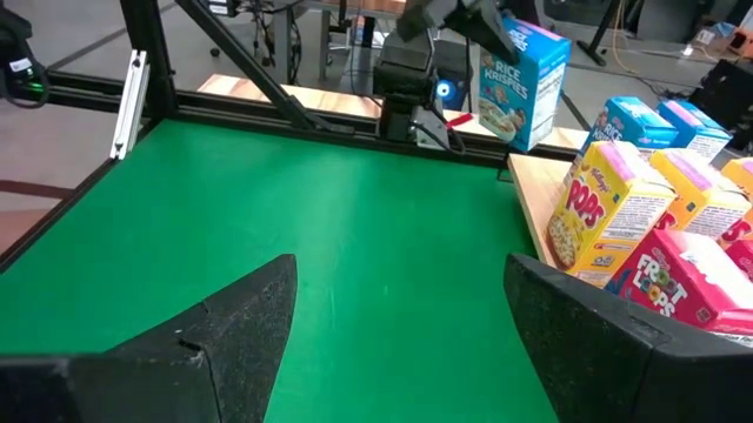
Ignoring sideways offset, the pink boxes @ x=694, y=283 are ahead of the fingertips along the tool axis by 9.8 cm.
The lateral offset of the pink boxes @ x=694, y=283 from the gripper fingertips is 17.9 cm to the right.
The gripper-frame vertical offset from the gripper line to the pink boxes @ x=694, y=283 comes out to 6.5 cm down.
